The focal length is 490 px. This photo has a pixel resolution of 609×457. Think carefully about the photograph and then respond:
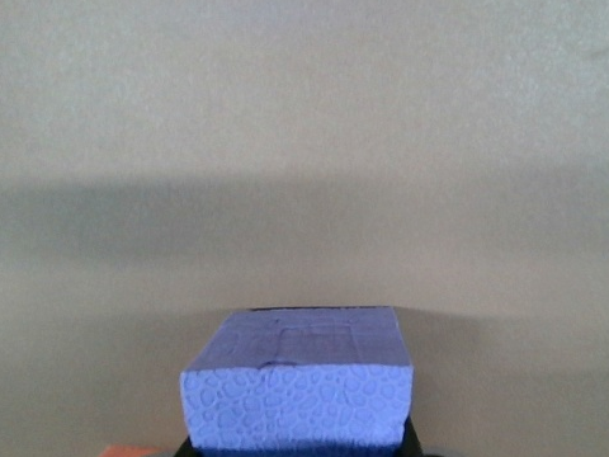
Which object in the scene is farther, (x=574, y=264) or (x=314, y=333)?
(x=574, y=264)

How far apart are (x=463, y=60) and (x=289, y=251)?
8.7cm

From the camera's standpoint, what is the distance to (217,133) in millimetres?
174

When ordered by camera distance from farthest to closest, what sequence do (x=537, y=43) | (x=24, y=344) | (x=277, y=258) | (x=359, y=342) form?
1. (x=24, y=344)
2. (x=277, y=258)
3. (x=537, y=43)
4. (x=359, y=342)

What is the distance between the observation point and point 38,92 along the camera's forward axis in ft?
0.598

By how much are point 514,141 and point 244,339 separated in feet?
0.350

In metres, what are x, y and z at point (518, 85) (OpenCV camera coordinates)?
(0.069, -0.046, 0.155)

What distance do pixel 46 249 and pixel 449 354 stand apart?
6.19 inches

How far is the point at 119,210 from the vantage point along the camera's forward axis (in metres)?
0.185

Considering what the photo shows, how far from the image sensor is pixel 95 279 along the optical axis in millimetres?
192

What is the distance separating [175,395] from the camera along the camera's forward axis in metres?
0.196

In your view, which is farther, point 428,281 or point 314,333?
point 428,281

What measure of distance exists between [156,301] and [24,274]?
0.054 m

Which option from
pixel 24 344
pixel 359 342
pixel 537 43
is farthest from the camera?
pixel 24 344

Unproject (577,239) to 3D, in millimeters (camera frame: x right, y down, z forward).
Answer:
(93, 4, 160)

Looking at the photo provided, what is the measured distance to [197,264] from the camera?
184mm

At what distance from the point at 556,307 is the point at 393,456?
8.8 centimetres

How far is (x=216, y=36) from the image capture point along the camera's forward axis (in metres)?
0.168

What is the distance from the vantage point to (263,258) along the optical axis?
0.587 feet

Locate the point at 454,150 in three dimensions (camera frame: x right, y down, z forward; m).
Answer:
(0.050, -0.026, 0.162)

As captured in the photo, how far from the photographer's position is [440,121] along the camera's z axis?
161mm

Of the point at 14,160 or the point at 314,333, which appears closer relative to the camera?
the point at 314,333

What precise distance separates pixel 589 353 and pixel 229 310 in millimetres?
132
